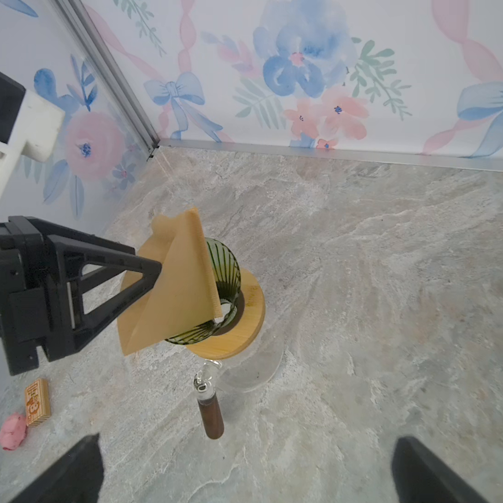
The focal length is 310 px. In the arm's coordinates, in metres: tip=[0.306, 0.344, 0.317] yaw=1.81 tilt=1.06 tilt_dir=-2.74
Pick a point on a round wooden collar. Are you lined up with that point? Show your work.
Round wooden collar: pixel (245, 325)
Spot straight below the gripper: (322, 477)
Error right in the image ≈ -0.051 m
Error up in the image ≈ 0.120 m
Image right, in the arm's axes = (cos(yaw), sin(yaw)) = (cos(1.81), sin(1.81)) = (-0.237, 0.972)
Image up, in the arm's axes = (-sin(yaw), cos(yaw)) = (-0.972, -0.237)
Move = error right * image right + error up * image up = -0.051 * (-0.237, 0.972) + 0.120 * (-0.972, -0.237) = (-0.105, -0.078) m
Goal = tip + move = (0.306, 0.344) + (-0.105, -0.078) = (0.201, 0.266) m
Length of the move = sqrt((-0.105)^2 + (-0.078)^2) = 0.131 m
Lined up (within 0.02 m)? 0.131 >= 0.02, so no
